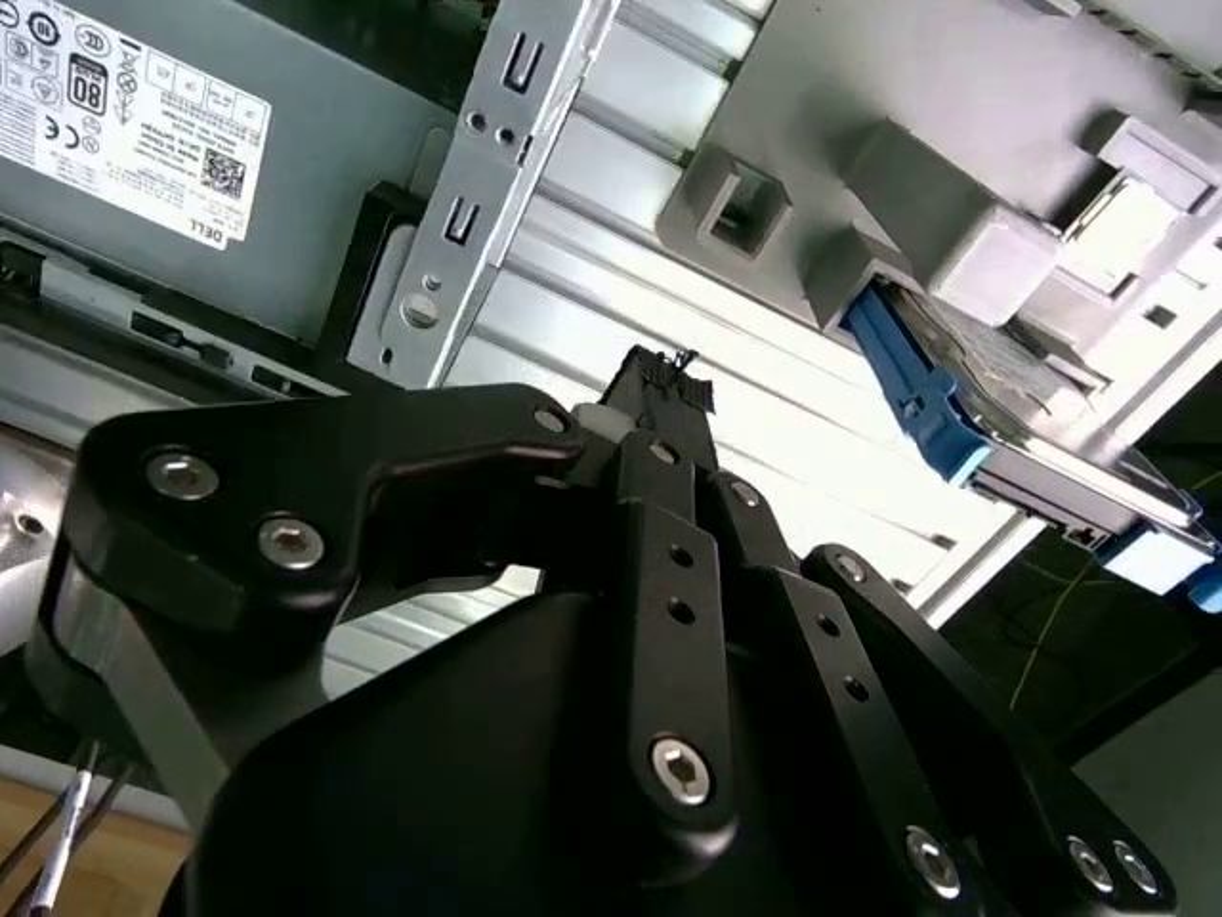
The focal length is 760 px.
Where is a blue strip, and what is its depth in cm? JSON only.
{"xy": [919, 392], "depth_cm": 25.0}
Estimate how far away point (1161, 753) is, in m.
1.619
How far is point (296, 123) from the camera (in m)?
0.183
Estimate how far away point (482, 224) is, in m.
0.180
